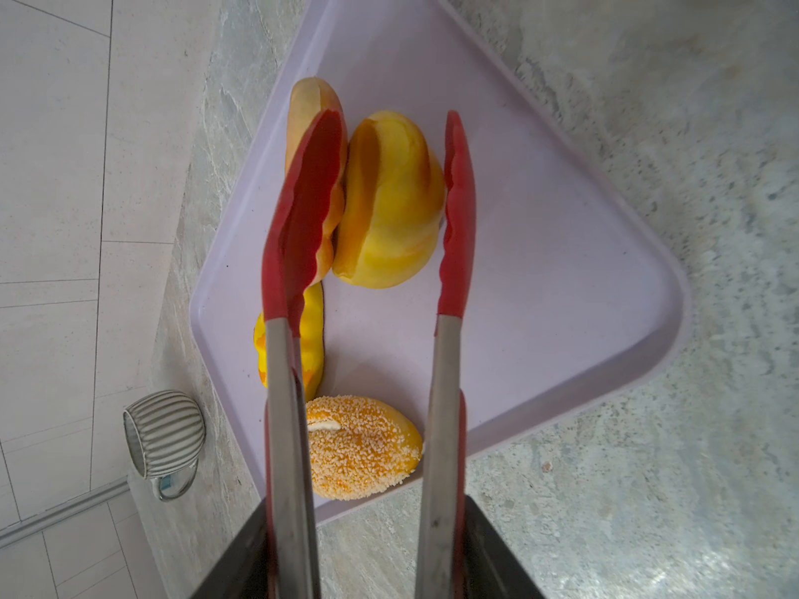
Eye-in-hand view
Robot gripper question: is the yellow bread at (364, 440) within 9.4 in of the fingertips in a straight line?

yes

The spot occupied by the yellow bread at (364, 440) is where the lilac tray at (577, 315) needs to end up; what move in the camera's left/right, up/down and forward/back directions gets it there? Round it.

4 in to the left, 3 in down and 2 in forward

